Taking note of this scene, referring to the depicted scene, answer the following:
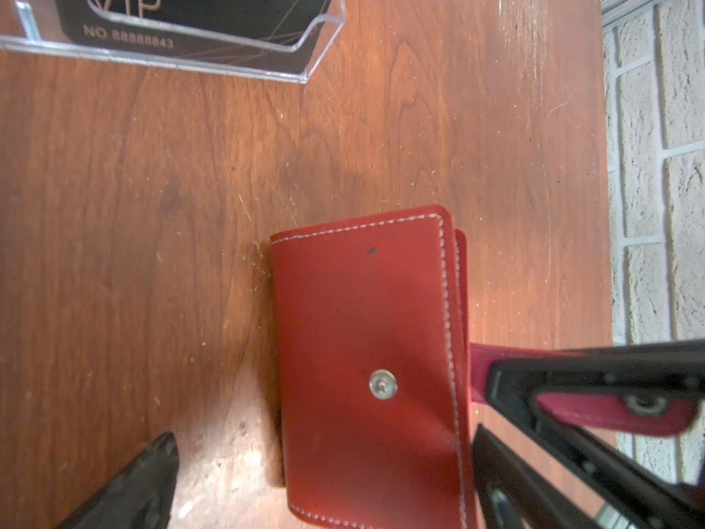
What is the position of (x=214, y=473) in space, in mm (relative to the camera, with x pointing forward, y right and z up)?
(105, -52, -74)

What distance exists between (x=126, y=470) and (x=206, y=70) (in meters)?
0.13

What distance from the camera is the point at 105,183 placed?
0.292 feet

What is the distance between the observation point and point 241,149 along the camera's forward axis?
12.0 cm

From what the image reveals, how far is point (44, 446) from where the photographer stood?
0.07 meters

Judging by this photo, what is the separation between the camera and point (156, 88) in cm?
10.0

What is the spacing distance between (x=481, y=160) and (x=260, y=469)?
0.25 metres

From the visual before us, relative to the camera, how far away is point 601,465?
0.09 meters

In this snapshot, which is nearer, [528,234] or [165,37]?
[165,37]

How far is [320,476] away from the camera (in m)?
0.10

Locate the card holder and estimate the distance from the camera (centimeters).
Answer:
[368,344], 9.5 centimeters

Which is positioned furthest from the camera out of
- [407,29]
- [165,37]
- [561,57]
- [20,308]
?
[561,57]

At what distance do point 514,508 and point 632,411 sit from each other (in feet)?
0.15

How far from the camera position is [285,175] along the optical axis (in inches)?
5.23

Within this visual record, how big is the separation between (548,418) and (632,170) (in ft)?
1.99

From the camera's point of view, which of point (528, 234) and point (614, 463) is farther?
point (528, 234)

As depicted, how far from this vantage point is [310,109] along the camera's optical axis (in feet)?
0.47

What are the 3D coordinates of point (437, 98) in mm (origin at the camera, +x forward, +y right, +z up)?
(217, 58, 108)
